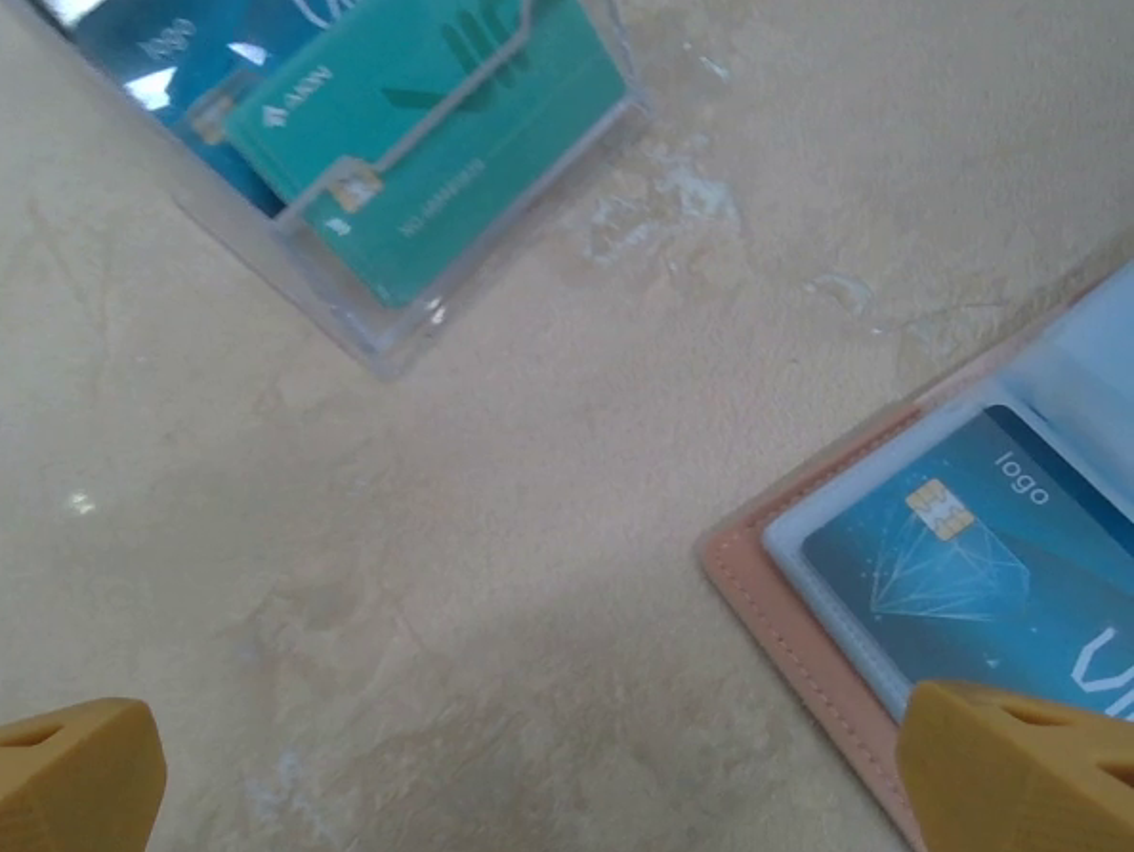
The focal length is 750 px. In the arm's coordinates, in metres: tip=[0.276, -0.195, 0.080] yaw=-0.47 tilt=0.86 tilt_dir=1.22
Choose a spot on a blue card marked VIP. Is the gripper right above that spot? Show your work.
Blue card marked VIP: pixel (984, 568)
Where the gripper would land: (564, 737)
Error right in the image ≈ 0.083 m
Error up in the image ≈ 0.029 m
Image right, in the arm's axes = (cos(yaw), sin(yaw)) = (cos(-0.47), sin(-0.47)) = (0.892, -0.453)
Image up, in the arm's axes = (-sin(yaw), cos(yaw)) = (0.453, 0.892)
Move = error right × image right + error up × image up = 0.083 × (0.892, -0.453) + 0.029 × (0.453, 0.892) = (0.087, -0.012) m
Goal = tip + move = (0.276, -0.195) + (0.087, -0.012) = (0.363, -0.207) m
Distance to move = √(0.087² + (-0.012)²) = 0.088 m
Lined up (within 0.02 m)? 0.088 ≥ 0.02, so no
